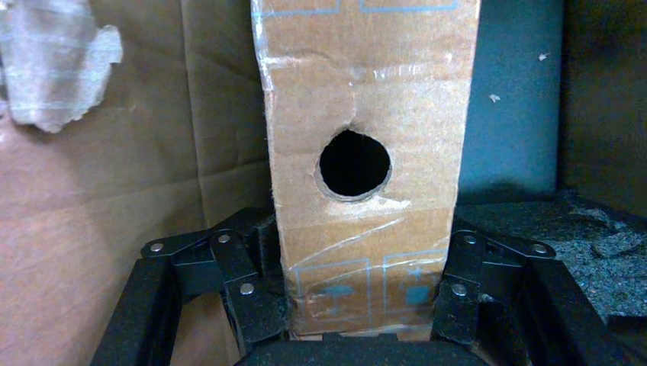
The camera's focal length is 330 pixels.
The surface at x=374, y=43 is at a depth of 82 mm.
